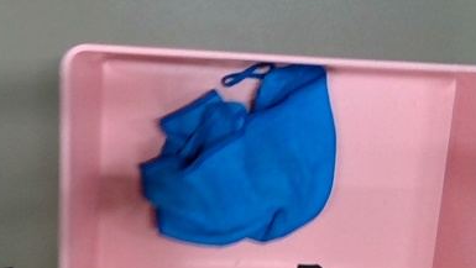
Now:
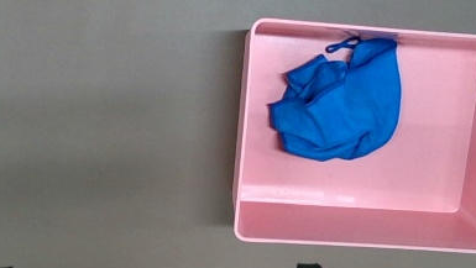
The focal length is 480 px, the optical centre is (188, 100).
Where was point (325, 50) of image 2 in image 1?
[221, 82]
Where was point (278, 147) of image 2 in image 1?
[155, 227]
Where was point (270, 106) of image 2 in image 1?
[141, 167]
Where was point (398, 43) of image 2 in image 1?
[330, 71]
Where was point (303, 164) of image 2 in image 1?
[192, 252]
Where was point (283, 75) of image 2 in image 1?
[158, 122]
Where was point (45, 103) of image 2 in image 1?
out of view
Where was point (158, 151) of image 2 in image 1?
out of view
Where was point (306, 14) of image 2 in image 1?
[190, 29]
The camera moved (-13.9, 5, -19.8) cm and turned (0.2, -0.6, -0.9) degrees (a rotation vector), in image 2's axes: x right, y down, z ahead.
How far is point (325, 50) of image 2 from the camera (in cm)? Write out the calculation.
Same point in image 1: (221, 82)
Lens distortion: small
Corrected for the turn = (221, 82) rotated by (-0.2, 0.6, 0.9) degrees = (226, 84)
Shift in x = 226 - 325 = -99 px
Pixels from centre = 226 - 188 = 38 px
Depth = (focal length * move right - pixels from centre * move ahead) / shift = (480 * (-13.9) - 38 * (-19.8)) / (-99) = (-6672 - (-752.4)) / (-99) = -5919.6 / (-99) = 59.8 cm
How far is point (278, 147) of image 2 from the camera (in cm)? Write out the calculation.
Same point in image 1: (155, 227)
Lens distortion: small
Corrected for the turn = (155, 227) rotated by (-0.2, 0.6, 0.9) degrees = (158, 228)
Shift in x = 158 - 278 = -120 px
Pixels from centre = 158 - 188 = -30 px
Depth = (focal length * move right - pixels from centre * move ahead) / shift = (480 * (-13.9) - (-30) * (-19.8)) / (-120) = (-6672 - 594) / (-120) = -7266 / (-120) = 60.5 cm
